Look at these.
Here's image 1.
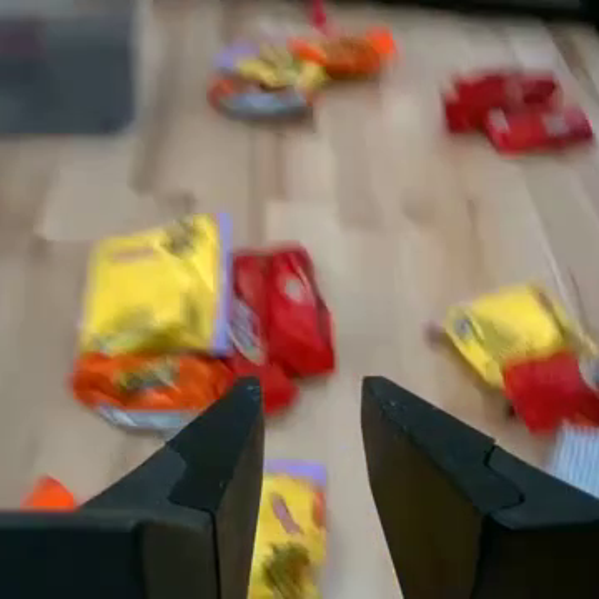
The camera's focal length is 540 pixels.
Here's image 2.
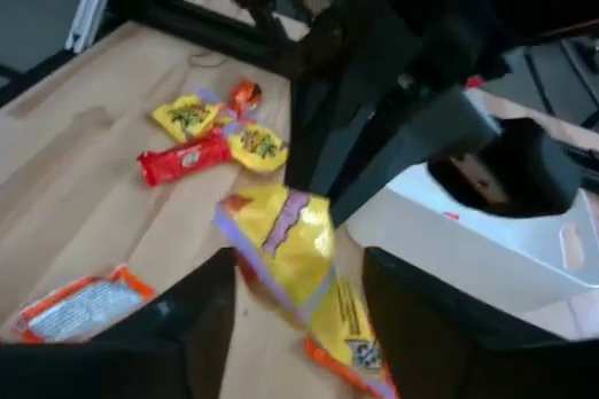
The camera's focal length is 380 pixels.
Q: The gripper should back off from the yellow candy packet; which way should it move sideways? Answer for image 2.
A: Right.
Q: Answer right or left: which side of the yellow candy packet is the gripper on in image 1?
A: Left.
